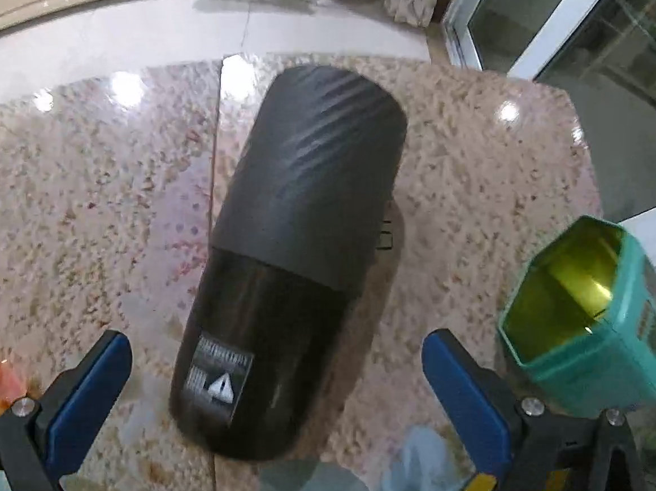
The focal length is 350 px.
Input: Report the point-to-point distance between the tall black cup at pixel (292, 255) and the granite table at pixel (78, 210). In cm, please. Leave out the unit.
Output: 16.0
Input: Would the tall black cup make it through a 14 centimeters-wide passage?
Output: yep
Input: what is distance of the tall black cup to the camera
In cm, please. Leave out the unit.
Output: 11.6
